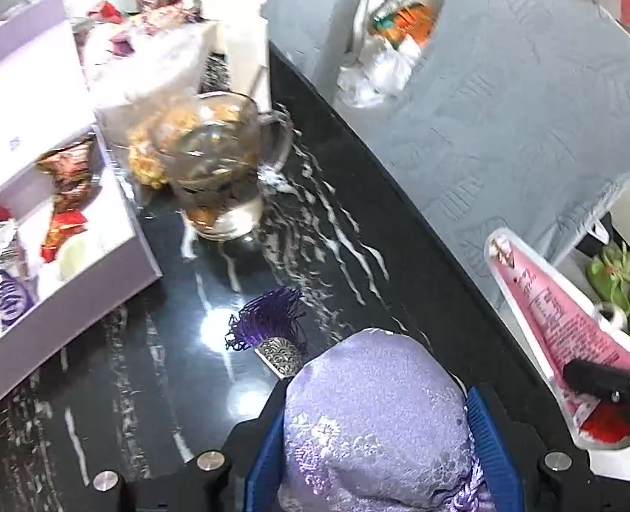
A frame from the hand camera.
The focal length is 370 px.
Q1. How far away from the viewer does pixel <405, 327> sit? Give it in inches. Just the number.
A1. 11.1

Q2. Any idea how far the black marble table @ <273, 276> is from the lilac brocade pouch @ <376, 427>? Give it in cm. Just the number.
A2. 23.1

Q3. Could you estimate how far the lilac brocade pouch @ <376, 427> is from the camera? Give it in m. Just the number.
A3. 0.089

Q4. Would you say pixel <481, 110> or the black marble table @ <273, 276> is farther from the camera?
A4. pixel <481, 110>

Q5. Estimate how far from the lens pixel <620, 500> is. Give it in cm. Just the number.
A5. 4.8

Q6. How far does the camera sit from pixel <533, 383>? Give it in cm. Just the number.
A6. 24.9

